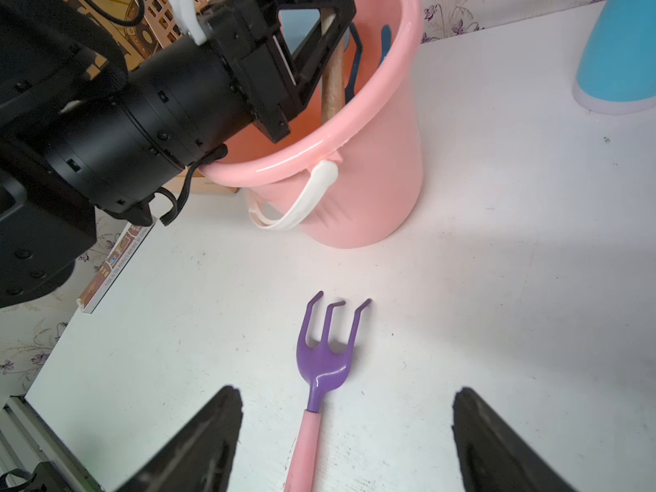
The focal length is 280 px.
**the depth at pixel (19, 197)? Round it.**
14 cm

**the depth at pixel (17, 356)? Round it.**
55 cm

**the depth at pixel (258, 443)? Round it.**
30 cm

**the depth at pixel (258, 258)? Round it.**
41 cm

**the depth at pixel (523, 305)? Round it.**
24 cm

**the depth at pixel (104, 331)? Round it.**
50 cm

